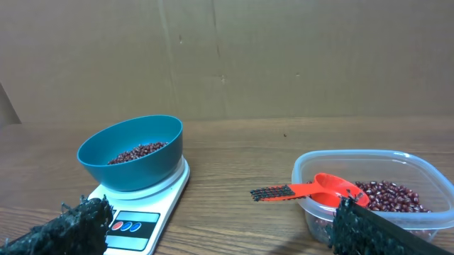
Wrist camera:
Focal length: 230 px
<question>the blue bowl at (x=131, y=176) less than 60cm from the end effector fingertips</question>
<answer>Yes</answer>
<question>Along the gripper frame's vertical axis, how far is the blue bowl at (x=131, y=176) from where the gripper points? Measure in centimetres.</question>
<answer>12.4 down</answer>
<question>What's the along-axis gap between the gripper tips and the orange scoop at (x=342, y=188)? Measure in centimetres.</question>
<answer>16.1</answer>
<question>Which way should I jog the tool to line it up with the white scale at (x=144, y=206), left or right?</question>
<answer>left</answer>
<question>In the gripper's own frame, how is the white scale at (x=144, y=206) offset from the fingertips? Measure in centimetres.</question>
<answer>12.1 left / 17.9 down / 18.8 forward</answer>
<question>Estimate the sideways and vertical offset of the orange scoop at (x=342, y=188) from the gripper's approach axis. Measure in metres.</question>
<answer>0.149 right / 0.122 down</answer>
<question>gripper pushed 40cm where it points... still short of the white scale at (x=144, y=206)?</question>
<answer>No</answer>
